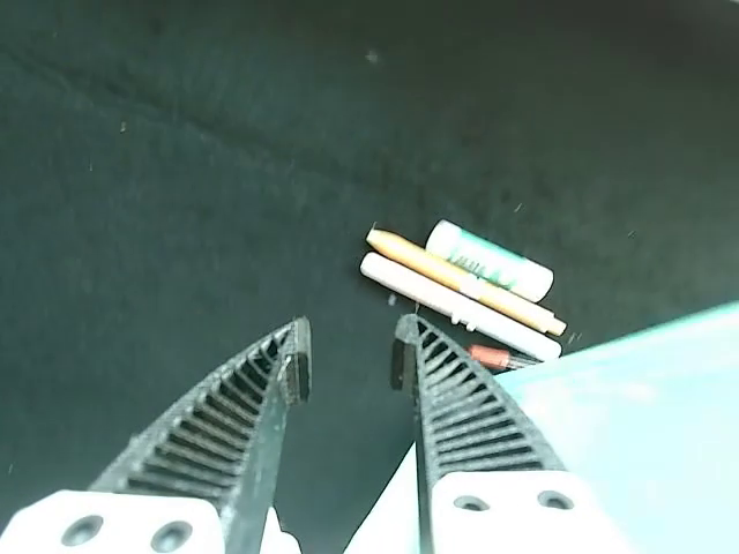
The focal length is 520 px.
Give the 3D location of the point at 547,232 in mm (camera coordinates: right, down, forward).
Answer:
(117, -28, 344)

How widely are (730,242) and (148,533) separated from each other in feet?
1.12

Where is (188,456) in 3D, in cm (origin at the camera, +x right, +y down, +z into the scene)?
(-3.1, 3.1, 9.0)

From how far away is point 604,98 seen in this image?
1.226 feet

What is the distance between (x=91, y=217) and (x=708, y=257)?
0.42 m

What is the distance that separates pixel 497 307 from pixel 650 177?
0.14 m

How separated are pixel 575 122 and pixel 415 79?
0.406 ft

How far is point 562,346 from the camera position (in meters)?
0.31

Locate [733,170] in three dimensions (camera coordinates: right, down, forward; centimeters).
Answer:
(22.5, -6.5, 32.3)

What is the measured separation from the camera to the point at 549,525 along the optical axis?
72 millimetres

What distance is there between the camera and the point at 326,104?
404 millimetres

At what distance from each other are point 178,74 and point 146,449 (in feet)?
1.24

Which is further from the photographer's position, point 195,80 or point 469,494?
point 195,80

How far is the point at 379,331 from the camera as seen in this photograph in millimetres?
348

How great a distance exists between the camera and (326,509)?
1.014ft

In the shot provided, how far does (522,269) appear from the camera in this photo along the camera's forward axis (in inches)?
12.42

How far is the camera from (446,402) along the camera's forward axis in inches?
4.09

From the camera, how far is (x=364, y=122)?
0.40 m

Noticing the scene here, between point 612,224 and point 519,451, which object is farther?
point 612,224

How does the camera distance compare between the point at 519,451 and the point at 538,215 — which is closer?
the point at 519,451

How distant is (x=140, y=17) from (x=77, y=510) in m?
0.42
